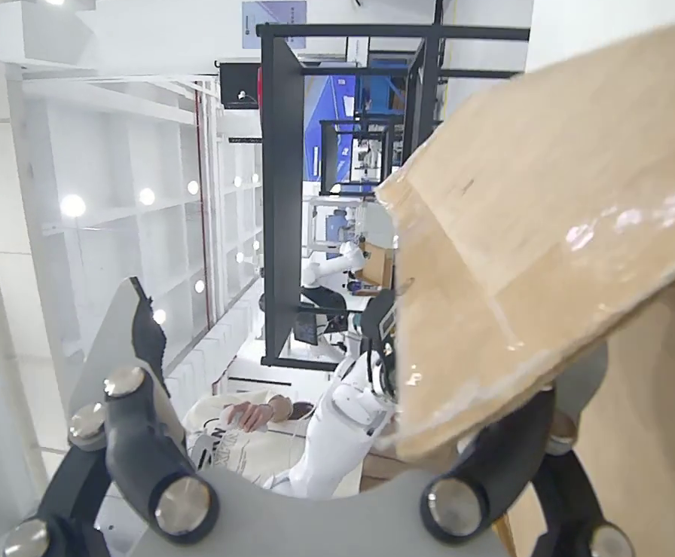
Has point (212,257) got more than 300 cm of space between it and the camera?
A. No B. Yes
B. Yes
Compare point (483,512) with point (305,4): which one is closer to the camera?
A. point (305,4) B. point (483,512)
B. point (483,512)
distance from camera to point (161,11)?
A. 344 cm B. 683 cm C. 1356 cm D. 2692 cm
A. 344 cm
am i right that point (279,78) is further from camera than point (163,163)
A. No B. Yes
A. No
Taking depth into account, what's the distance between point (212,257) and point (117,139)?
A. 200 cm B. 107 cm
A. 200 cm
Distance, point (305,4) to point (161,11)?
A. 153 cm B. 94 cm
A. 153 cm
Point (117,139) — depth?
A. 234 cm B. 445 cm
B. 445 cm
